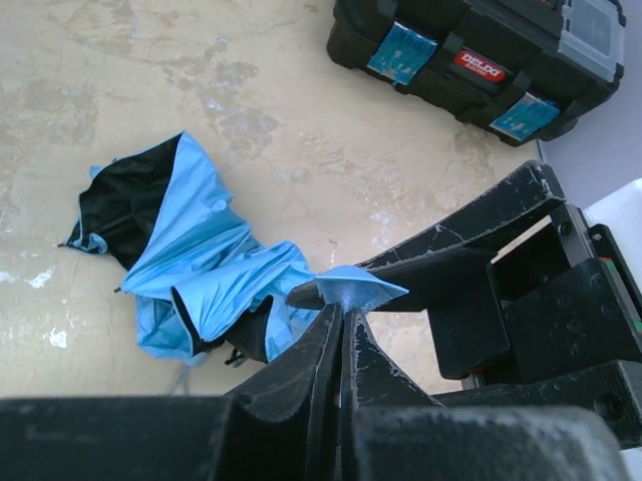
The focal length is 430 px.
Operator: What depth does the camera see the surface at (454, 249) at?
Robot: 17.4cm
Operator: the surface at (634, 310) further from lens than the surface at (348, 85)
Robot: no
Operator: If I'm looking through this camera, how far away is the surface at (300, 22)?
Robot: 67.8cm
